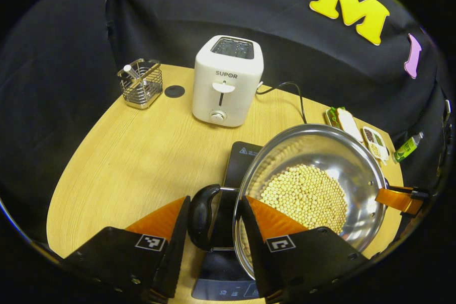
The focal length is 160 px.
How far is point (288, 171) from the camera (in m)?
0.22
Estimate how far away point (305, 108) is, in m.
0.44
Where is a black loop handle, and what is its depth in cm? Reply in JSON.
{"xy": [199, 217], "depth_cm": 12.2}
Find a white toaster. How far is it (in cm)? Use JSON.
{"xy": [228, 67], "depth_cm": 22.2}
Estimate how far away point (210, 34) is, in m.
0.41
